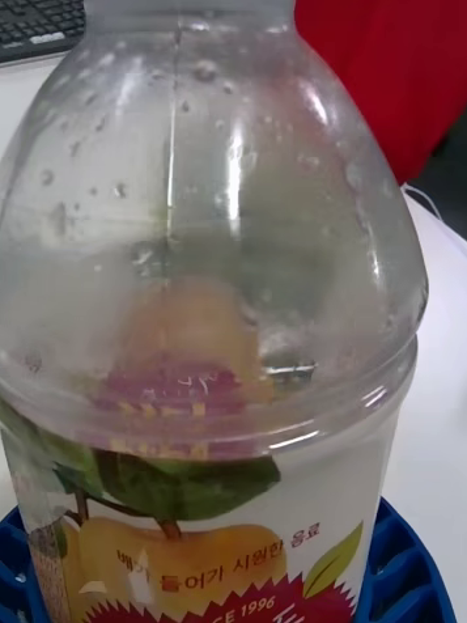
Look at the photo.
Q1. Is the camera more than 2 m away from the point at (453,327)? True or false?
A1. false

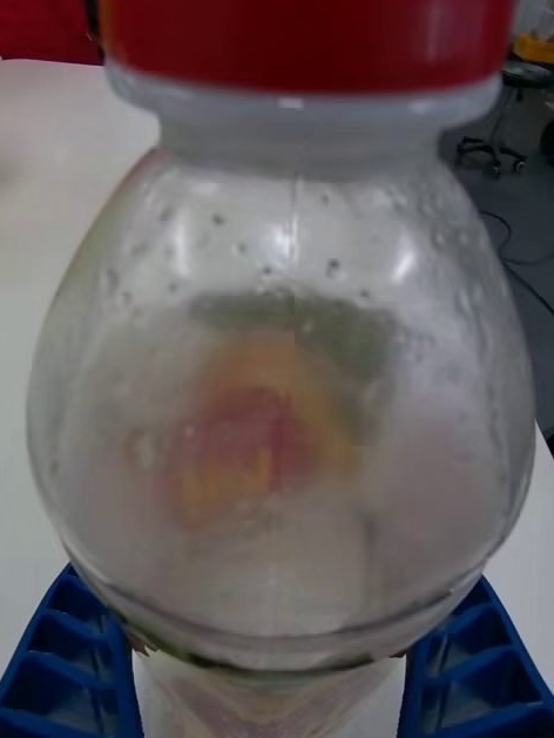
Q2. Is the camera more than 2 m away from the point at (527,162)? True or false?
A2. true

